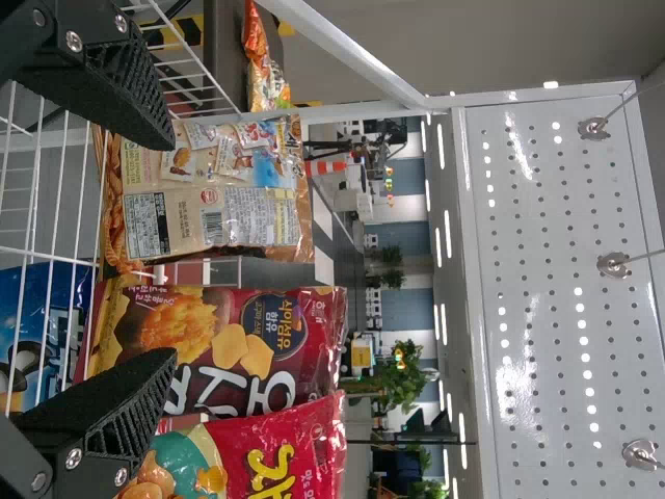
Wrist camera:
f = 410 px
* **nearer item, the spot at (236,66) vs the spot at (285,463):** spot at (285,463)
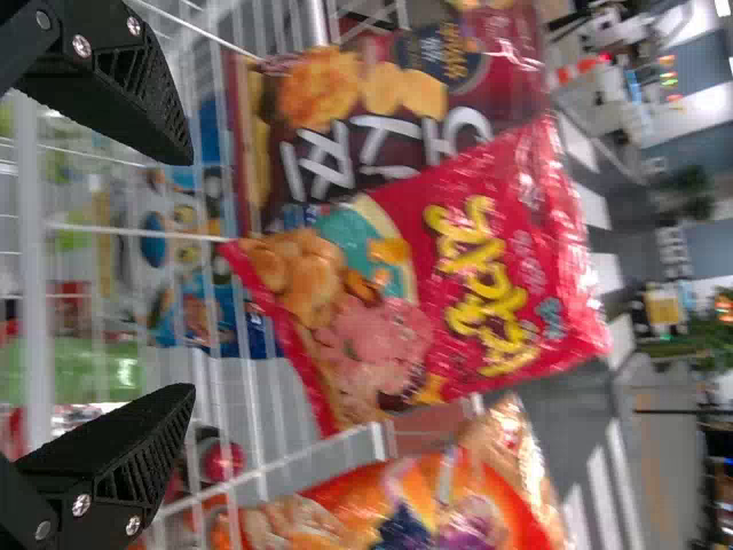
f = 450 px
* **nearer item, the spot at (237,116) vs the spot at (42,434):** spot at (42,434)
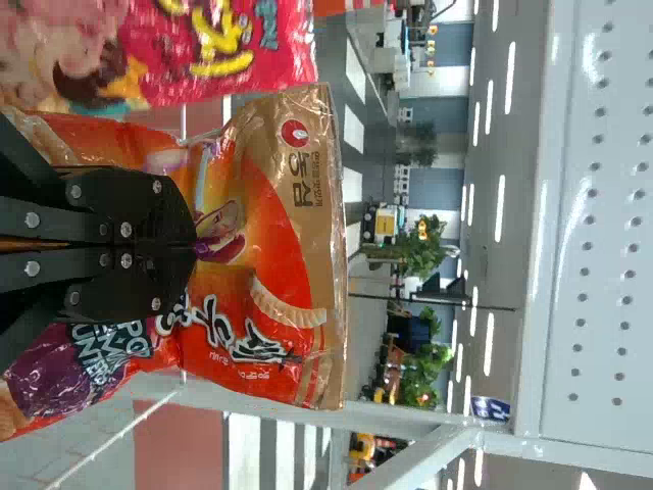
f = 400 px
* **nearer item, the spot at (587,191) vs the spot at (166,160):** spot at (166,160)
